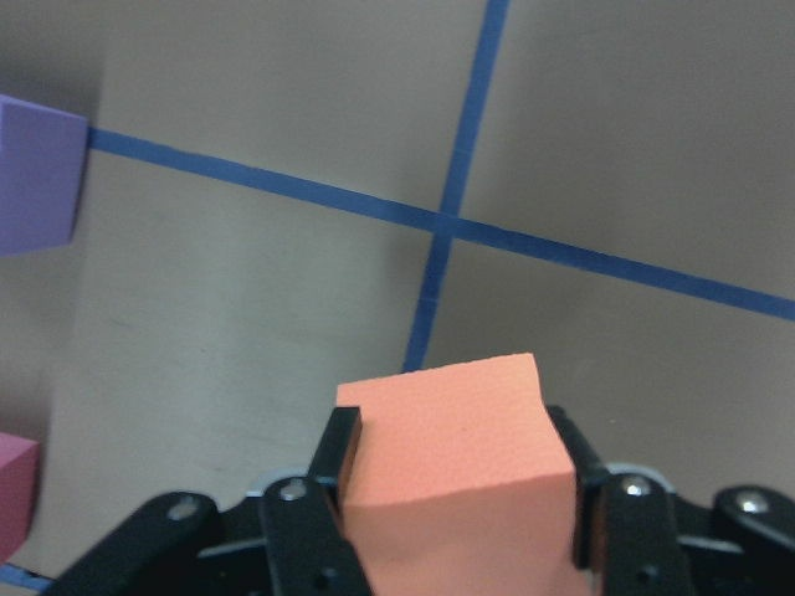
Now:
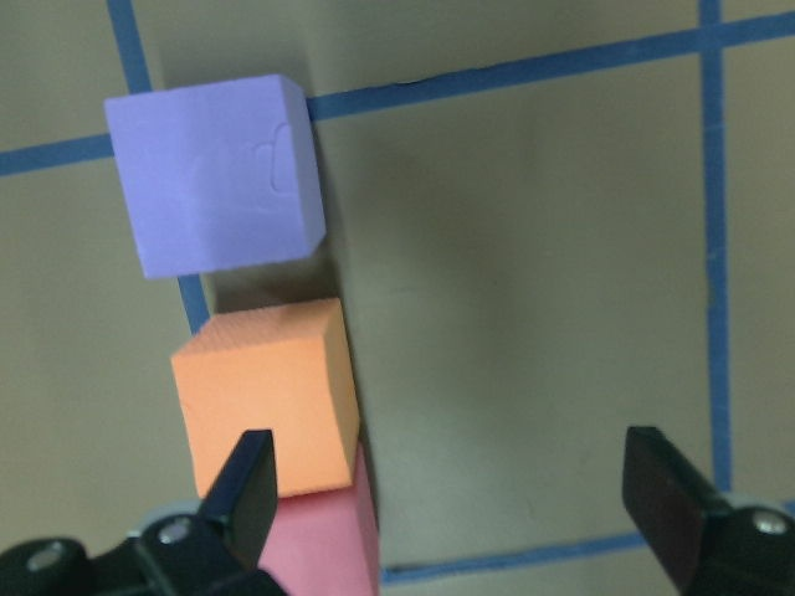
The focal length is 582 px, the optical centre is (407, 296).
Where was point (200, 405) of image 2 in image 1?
out of view
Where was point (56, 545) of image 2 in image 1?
on the gripper
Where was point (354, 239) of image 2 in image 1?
[94, 263]
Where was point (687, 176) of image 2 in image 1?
[393, 329]
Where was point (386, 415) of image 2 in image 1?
[68, 426]
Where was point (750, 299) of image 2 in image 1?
hidden
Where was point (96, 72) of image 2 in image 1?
out of view
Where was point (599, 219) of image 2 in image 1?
[308, 333]
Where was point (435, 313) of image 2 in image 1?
[141, 355]
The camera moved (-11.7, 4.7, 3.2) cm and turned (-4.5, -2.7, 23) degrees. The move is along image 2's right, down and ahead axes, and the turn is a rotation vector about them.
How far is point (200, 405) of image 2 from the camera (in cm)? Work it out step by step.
In image 1: out of view, so can't triangulate
Depth by eye ≈ 21.9 cm
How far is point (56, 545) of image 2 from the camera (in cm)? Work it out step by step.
In image 1: it moves with the camera, so can't triangulate
Depth by eye ≈ 9.4 cm
